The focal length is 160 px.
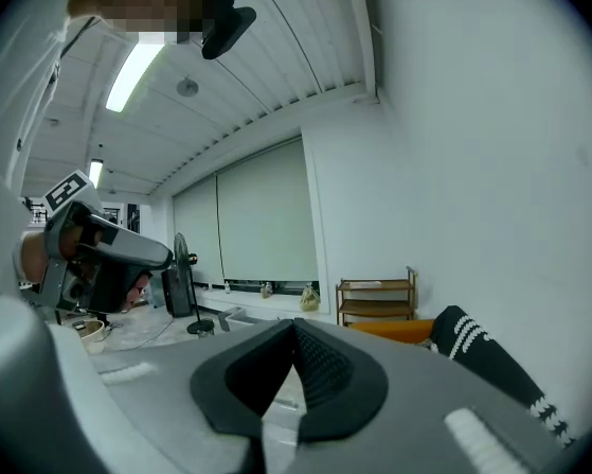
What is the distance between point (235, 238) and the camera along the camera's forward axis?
8.045ft

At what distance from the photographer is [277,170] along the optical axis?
82.90 inches

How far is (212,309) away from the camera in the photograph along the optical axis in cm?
248.0

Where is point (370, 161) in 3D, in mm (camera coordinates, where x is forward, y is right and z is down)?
(1498, 770, -780)

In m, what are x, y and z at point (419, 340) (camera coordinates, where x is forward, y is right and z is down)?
(0.743, 0.771, 0.637)

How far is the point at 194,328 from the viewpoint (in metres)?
1.887

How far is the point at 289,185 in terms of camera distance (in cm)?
203.0

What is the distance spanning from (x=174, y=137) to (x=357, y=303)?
3.296m

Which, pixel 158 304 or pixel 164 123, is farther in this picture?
pixel 158 304

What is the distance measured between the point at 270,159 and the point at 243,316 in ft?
7.506

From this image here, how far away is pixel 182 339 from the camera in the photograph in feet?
5.286

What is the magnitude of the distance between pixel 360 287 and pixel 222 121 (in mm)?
2643

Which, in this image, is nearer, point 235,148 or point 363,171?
point 363,171

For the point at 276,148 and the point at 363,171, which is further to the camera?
the point at 276,148

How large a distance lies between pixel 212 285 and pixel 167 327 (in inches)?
42.40

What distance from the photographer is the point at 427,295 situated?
3.740 feet

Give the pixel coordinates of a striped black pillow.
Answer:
(484,356)

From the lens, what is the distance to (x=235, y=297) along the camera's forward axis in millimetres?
2345
